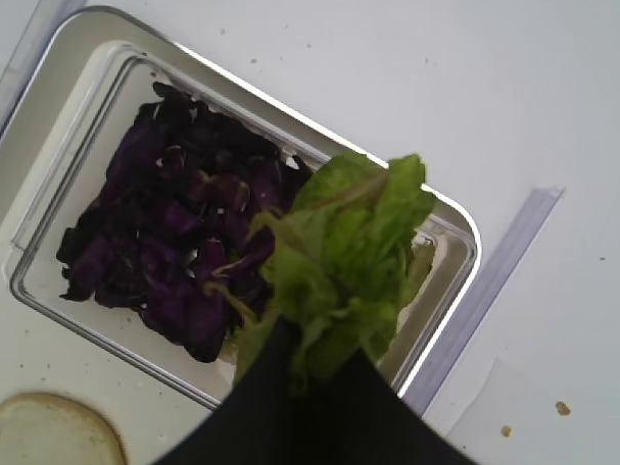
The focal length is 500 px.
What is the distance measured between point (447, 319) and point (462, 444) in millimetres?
77

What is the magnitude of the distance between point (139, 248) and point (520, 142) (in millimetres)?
216

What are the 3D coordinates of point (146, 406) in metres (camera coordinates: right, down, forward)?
(-0.096, 0.102, 0.300)

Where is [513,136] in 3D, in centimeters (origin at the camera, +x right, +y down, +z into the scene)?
(11.4, -5.4, 27.7)

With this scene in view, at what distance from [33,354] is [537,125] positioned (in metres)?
0.320

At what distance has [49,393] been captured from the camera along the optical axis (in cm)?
30.2

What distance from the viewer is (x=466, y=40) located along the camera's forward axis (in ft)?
0.900

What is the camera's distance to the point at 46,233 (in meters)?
0.295

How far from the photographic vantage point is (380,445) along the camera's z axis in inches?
2.71

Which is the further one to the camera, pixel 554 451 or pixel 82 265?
pixel 554 451

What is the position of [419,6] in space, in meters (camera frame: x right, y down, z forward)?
(0.061, -0.126, 0.274)

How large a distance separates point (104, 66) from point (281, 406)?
0.259m

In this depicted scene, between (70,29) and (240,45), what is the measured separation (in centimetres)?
9.1

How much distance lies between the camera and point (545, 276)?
0.283 metres

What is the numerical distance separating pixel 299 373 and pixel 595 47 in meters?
0.271

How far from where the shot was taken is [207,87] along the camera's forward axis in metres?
0.256

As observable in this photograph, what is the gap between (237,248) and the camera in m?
0.271

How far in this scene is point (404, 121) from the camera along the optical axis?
0.279 meters

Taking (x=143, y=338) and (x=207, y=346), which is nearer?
(x=207, y=346)

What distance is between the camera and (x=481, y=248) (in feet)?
0.886

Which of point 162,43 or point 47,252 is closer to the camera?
point 162,43
